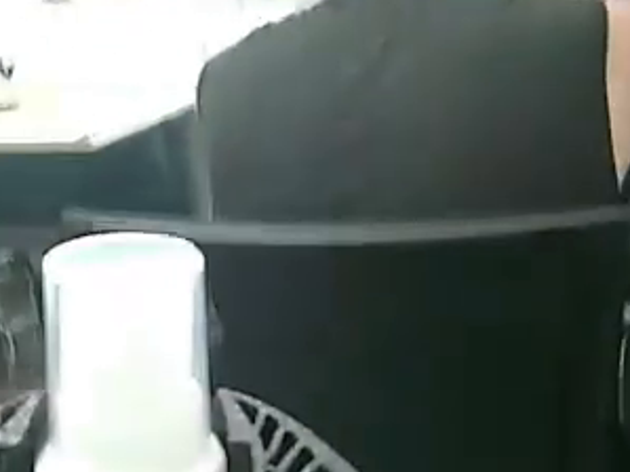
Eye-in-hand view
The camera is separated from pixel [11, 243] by 239.4 centimetres.
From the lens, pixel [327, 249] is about 70.5 centimetres away.
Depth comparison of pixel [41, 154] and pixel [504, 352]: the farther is pixel [41, 154].
